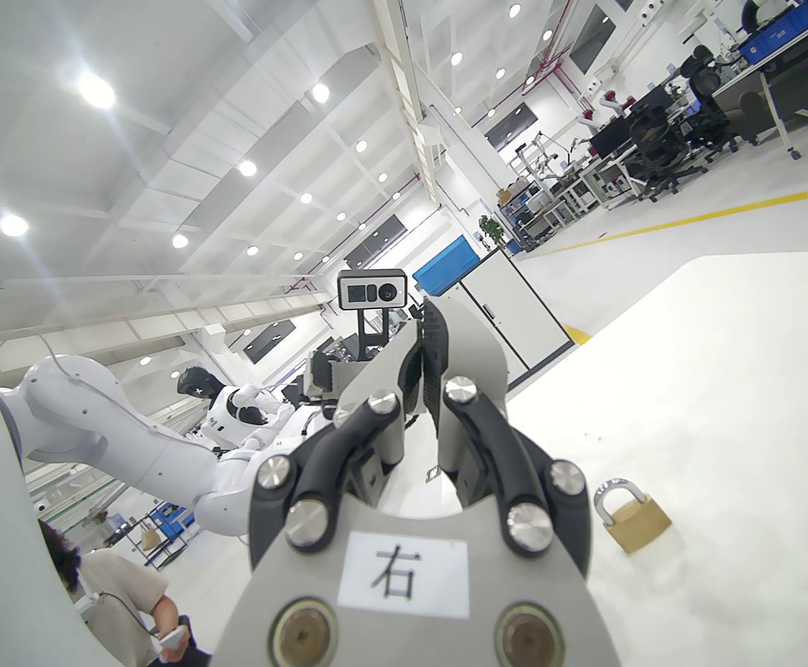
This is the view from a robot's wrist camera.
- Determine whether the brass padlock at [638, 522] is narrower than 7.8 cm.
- Yep
